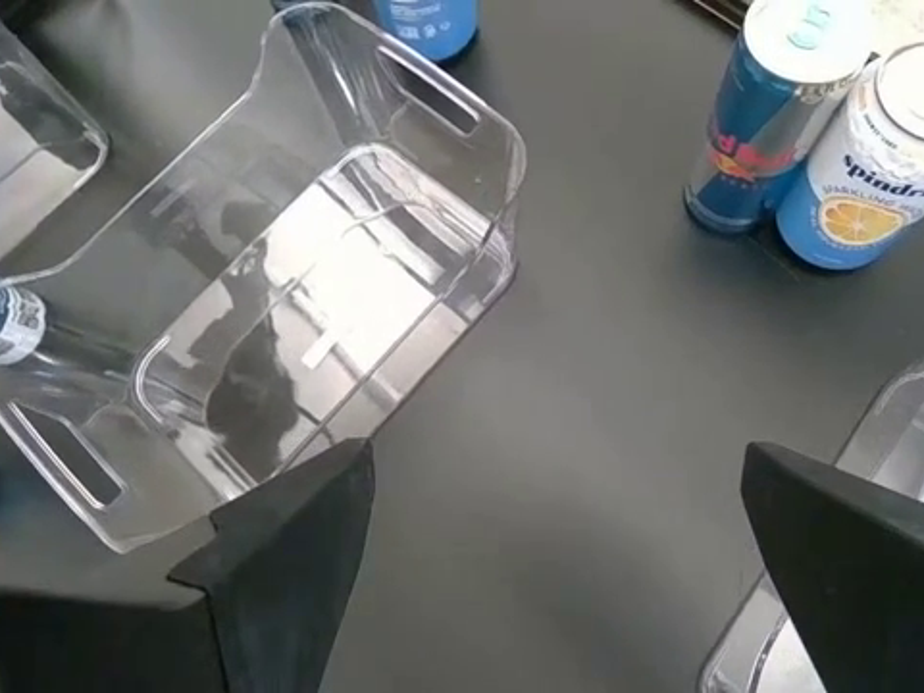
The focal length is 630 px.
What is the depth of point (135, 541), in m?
0.267
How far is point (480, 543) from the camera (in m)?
0.345
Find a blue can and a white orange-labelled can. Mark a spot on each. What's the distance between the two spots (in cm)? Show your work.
Blue can: pixel (759, 126), depth: about 28.2 cm
White orange-labelled can: pixel (894, 156), depth: about 26.4 cm
Difference across the image: about 5.4 cm
Depth difference = 28.2 - 26.4 = 1.8 cm
Straight-line distance = sqrt(difference across the image^2 + depth difference^2) = sqrt(5.4^2 + 1.8^2) = 5.7 cm
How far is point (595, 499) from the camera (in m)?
0.346
